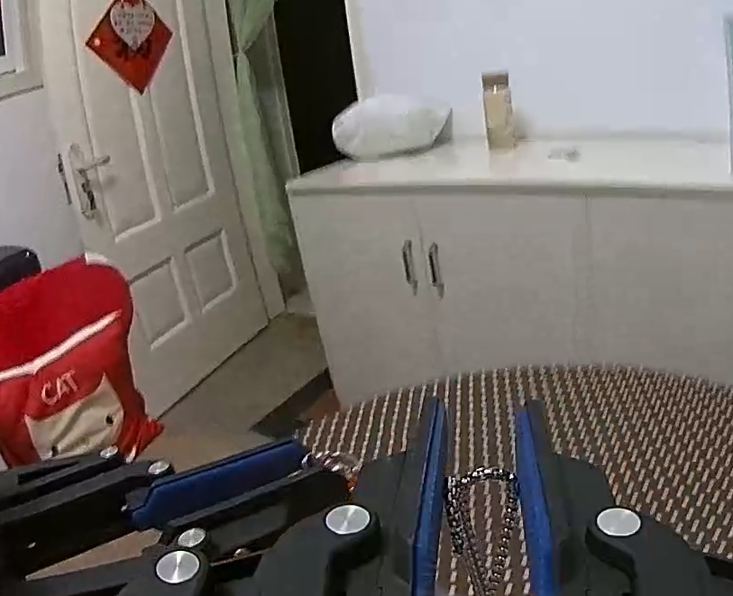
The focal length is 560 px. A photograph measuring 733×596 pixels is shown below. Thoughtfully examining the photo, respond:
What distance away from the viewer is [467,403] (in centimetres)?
49.6

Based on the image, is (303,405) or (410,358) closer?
(410,358)

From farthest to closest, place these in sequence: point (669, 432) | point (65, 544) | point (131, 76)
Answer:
point (131, 76), point (669, 432), point (65, 544)

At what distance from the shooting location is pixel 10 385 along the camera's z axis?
0.861m

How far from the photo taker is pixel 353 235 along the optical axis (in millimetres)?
1295

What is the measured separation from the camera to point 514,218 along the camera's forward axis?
40.19 inches

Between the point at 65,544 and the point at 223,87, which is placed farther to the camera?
the point at 223,87

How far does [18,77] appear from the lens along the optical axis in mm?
1584

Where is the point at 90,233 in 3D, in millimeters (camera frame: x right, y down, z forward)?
(-927, -198, 1683)

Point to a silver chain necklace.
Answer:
(494,582)

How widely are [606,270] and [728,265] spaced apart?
227 mm

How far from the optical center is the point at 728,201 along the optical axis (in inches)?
29.59

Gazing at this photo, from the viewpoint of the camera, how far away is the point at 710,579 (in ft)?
0.212

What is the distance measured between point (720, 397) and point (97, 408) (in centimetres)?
99.3

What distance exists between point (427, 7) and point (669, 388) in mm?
1352

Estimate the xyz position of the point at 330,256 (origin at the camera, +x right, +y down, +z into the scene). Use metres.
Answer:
(-0.090, -0.101, 1.370)

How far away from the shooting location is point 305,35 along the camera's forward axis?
223.4 cm

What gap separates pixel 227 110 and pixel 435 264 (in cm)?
146.1
